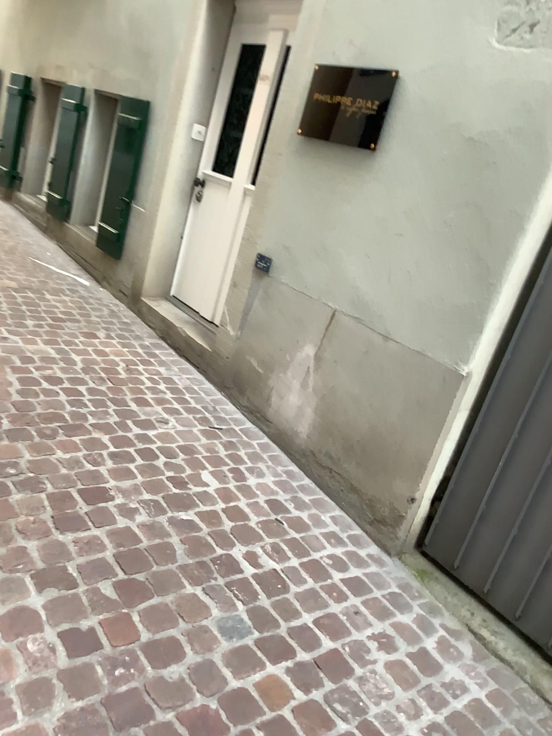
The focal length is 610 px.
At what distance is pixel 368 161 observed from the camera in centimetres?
251

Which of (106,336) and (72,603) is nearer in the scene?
(72,603)

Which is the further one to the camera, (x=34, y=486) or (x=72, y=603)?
(x=34, y=486)

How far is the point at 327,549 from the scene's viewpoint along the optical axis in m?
2.22

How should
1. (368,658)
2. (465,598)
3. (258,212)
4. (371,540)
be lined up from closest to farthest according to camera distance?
1. (368,658)
2. (465,598)
3. (371,540)
4. (258,212)

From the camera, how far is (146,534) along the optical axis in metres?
1.99

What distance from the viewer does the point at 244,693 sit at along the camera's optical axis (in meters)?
1.52

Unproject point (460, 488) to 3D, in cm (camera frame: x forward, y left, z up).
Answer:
(225, -68, -47)

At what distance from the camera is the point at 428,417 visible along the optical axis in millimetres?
2219

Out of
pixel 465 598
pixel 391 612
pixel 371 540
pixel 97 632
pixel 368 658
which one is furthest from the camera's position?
pixel 371 540

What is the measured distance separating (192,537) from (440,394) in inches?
39.4

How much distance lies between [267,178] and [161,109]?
4.46 ft

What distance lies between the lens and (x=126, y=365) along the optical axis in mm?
3209

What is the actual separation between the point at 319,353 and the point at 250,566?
102cm

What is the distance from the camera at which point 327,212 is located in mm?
2666

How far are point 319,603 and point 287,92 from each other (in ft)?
7.38

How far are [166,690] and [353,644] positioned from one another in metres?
0.60

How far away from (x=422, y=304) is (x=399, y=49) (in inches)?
40.2

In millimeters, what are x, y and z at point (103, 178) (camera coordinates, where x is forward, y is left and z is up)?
(4141, 1165, 1234)

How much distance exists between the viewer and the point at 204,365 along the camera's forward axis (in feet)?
11.0

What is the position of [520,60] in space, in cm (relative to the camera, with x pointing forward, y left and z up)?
(199, -80, 98)

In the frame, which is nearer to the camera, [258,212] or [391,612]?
[391,612]

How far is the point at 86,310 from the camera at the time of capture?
380cm
